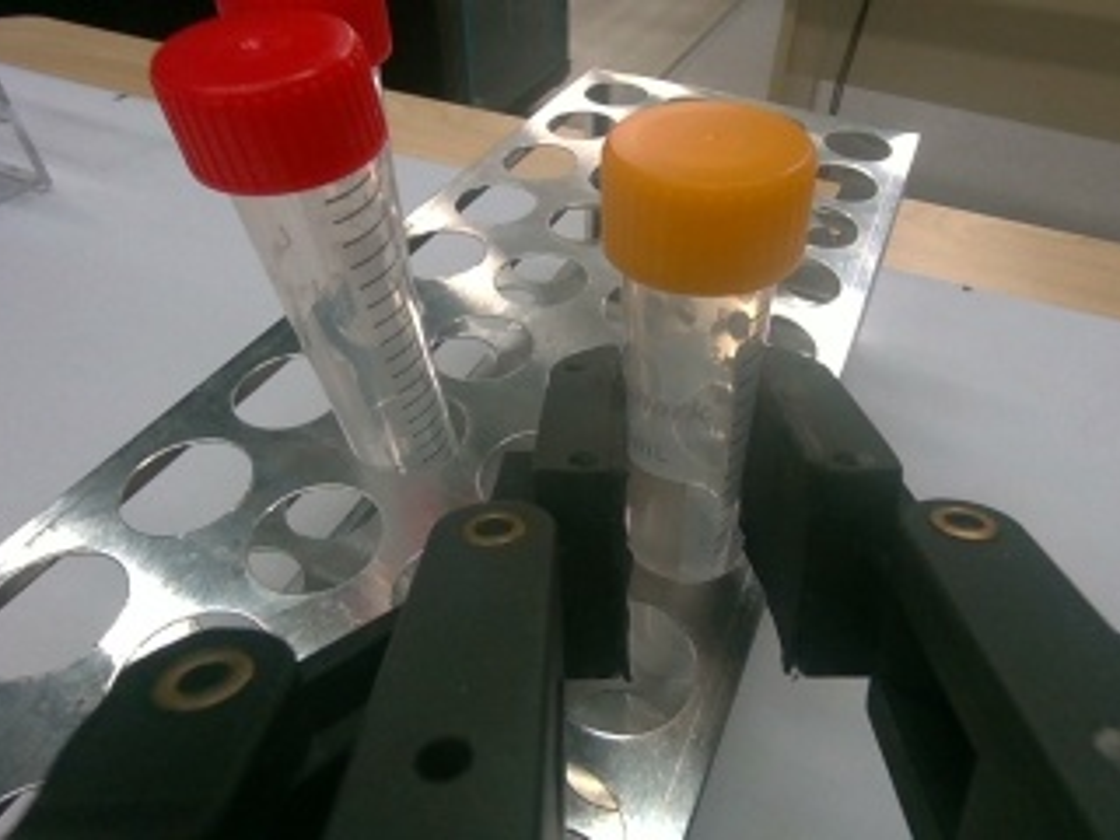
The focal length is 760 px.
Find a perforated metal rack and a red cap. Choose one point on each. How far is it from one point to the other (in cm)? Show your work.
Perforated metal rack: pixel (519, 281), depth ~ 15.1 cm
Red cap: pixel (260, 78), depth ~ 7.1 cm
Gap across the image ~ 1.4 cm
Depth gap = 15.1 - 7.1 = 8.0 cm
Straight-line distance = sqrt(gap across the image**2 + depth gap**2) = sqrt(1.4**2 + 8.0**2) = 8.1 cm
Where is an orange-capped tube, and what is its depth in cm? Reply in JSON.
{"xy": [708, 162], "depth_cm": 6.1}
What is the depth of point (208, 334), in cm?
24.9
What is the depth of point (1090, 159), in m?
1.947
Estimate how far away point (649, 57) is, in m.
2.271
